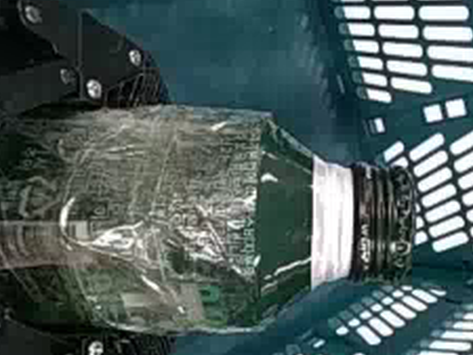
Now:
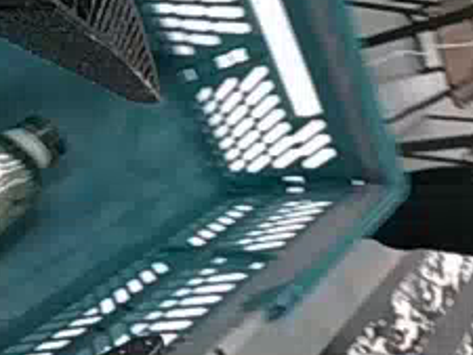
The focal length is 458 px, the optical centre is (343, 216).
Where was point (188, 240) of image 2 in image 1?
[351, 326]
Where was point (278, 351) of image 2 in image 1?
out of view
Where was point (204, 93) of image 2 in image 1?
[396, 149]
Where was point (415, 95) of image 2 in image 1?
out of view
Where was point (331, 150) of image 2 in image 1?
out of view
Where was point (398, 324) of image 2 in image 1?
out of view
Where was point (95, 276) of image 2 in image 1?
out of view
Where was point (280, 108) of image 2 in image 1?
out of view
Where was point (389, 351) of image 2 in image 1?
out of view
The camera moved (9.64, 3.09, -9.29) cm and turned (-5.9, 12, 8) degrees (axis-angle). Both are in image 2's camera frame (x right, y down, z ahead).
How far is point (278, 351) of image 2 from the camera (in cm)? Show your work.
Same point in image 1: out of view, so can't triangulate
Estimated depth ≈ 176.2 cm
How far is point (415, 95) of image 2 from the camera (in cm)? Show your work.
Same point in image 1: out of view, so can't triangulate
Estimated depth ≈ 256.3 cm
